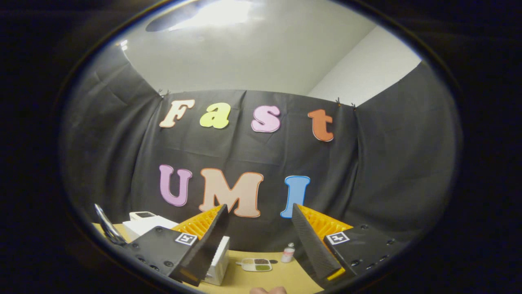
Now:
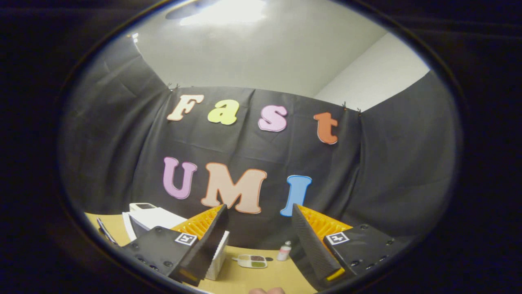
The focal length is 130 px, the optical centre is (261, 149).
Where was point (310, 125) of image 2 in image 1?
[305, 124]
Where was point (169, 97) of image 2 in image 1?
[161, 104]
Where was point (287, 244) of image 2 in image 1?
[290, 246]
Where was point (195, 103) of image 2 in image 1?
[187, 108]
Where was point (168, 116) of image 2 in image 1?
[160, 124]
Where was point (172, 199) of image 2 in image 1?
[170, 206]
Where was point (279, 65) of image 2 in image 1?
[270, 65]
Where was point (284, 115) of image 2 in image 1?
[277, 115]
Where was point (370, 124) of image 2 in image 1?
[365, 119]
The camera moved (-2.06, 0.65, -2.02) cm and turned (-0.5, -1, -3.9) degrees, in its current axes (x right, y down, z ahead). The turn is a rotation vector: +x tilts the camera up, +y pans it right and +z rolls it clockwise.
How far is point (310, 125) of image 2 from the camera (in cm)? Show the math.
In image 1: (305, 124)
Lens distortion: too large to triangulate
Depth by eye ≈ 92.1 cm
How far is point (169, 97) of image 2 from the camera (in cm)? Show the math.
In image 1: (161, 104)
Lens distortion: too large to triangulate
Depth by eye ≈ 89.7 cm
